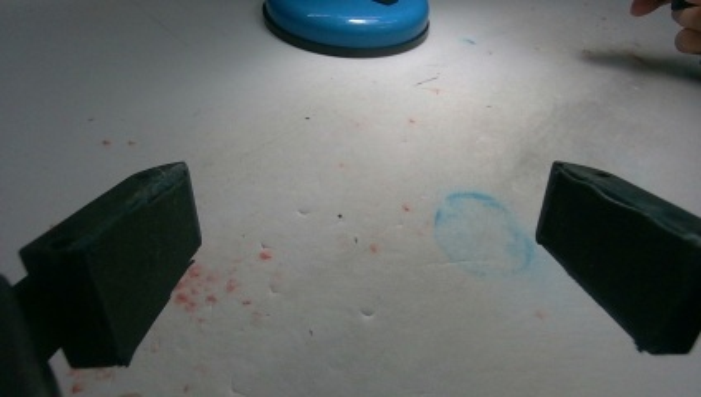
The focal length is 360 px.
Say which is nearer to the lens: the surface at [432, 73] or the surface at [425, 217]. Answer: The surface at [425, 217].
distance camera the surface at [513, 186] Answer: Around 19.2 cm.
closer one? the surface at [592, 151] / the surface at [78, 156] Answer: The surface at [78, 156].
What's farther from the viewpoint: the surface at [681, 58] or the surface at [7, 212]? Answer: The surface at [681, 58].
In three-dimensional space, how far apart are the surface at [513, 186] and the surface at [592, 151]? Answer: Around 7.1 cm.
